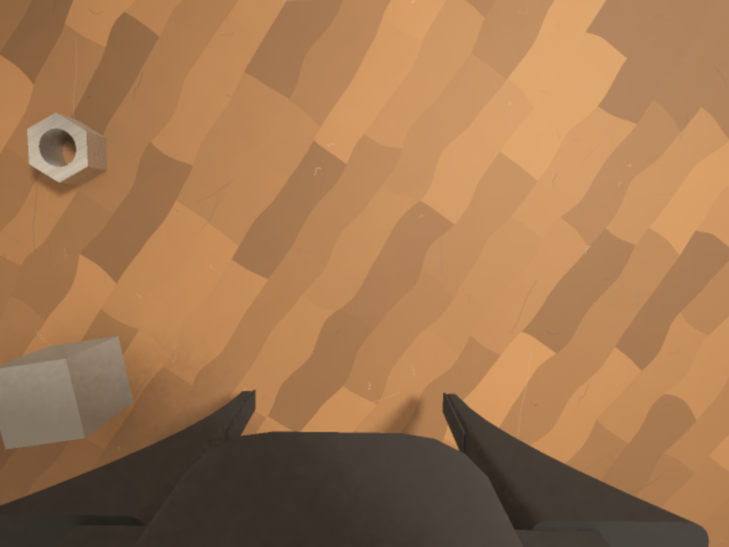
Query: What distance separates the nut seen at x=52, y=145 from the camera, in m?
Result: 0.137 m
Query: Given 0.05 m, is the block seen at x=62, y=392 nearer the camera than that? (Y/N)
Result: N
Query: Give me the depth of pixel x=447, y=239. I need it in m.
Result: 0.143 m
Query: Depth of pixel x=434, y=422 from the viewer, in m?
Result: 0.151 m
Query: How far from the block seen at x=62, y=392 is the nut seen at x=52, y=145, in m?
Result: 0.082 m
